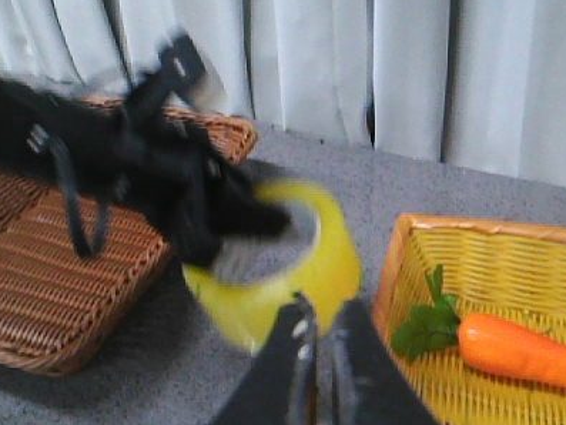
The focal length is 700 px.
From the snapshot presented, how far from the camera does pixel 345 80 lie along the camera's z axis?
742mm

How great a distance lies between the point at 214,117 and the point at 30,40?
36.2cm

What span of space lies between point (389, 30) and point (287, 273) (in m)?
0.361

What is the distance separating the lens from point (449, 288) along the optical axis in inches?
23.05

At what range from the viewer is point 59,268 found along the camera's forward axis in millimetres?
649

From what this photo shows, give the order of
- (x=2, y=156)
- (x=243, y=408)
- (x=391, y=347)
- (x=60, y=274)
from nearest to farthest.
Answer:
(x=243, y=408) < (x=2, y=156) < (x=391, y=347) < (x=60, y=274)

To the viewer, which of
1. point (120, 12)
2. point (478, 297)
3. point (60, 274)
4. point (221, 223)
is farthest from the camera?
point (120, 12)

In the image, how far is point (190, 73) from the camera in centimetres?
40.7

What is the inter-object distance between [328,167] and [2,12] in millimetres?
515

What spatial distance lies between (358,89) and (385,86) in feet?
0.107

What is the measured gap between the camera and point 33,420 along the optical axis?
1.764 ft

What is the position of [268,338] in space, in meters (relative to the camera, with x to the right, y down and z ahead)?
(-0.002, 0.018, 0.100)

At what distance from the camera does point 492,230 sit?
1.866 ft

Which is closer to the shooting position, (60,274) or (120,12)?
(60,274)

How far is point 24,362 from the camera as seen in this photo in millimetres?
499

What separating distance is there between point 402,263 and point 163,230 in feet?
0.671

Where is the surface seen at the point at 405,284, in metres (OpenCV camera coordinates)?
(0.096, 0.056, 0.545)

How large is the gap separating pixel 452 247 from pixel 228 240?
21.2cm

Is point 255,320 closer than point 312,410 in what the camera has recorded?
No

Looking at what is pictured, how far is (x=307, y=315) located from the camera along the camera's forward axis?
0.357 feet

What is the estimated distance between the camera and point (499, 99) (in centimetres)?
69.7

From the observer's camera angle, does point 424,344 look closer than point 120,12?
Yes

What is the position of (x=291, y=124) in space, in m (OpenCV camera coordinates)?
(0.010, -0.105, 0.827)
